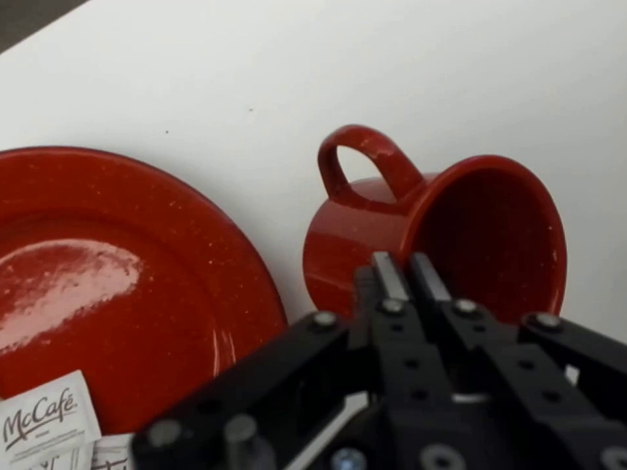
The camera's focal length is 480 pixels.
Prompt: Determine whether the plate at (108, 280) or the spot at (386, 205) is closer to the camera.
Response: the spot at (386, 205)

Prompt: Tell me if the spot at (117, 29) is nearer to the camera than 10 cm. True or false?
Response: false

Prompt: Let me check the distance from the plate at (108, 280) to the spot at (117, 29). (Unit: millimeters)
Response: around 147 mm

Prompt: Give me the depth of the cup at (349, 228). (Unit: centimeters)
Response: around 20.7 cm

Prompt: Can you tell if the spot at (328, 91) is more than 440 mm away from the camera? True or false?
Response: false

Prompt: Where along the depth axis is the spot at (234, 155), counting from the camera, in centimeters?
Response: around 29.2 cm

